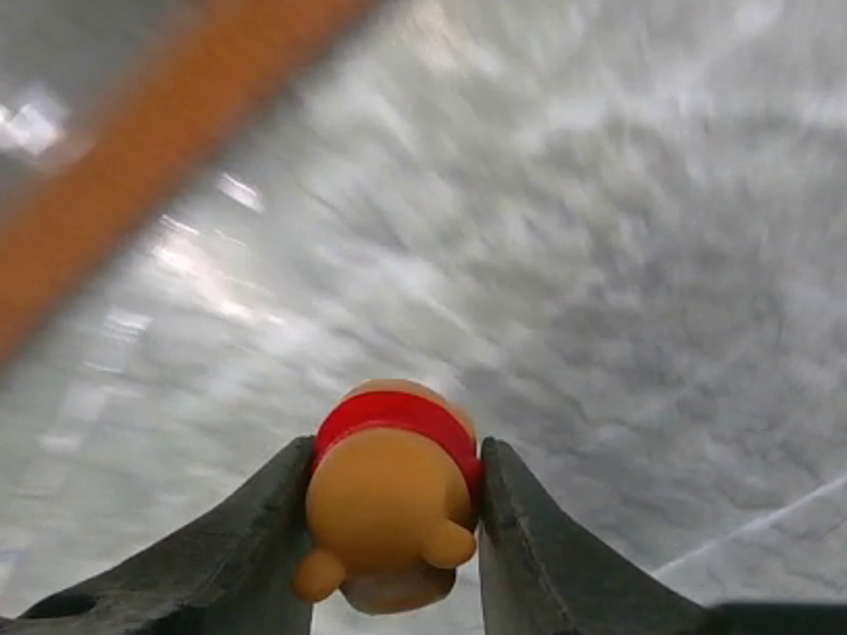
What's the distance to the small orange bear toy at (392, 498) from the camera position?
~11.8 cm.
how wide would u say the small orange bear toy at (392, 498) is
~2.6 cm.
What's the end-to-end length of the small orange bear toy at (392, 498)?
~3.7 cm.
